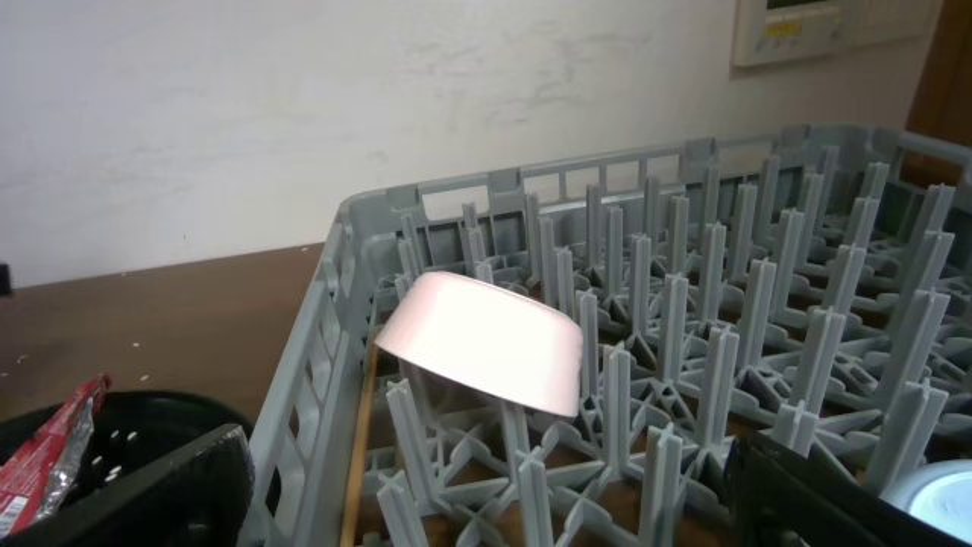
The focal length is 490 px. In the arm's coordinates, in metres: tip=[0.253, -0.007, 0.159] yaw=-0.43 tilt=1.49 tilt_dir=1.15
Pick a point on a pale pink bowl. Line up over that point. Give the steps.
Pale pink bowl: pixel (483, 336)
Spot straight below the gripper: below the picture
Error right in the picture ≈ -0.009 m
Error up in the picture ≈ 0.125 m
Picture right, in the arm's axes = (cos(yaw), sin(yaw)) = (cos(-0.43), sin(-0.43)) = (0.909, -0.417)
Picture up, in the arm's axes = (-sin(yaw), cos(yaw)) = (0.417, 0.909)
Move = error right · picture right + error up · picture up = -0.009 · (0.909, -0.417) + 0.125 · (0.417, 0.909) = (0.044, 0.117) m
New position = tip + move = (0.253, -0.007) + (0.044, 0.117) = (0.297, 0.110) m
Distance to move = √(0.044² + 0.117²) = 0.125 m
Lined up before moving (within 0.02 m)? 0.125 ≥ 0.02, so no
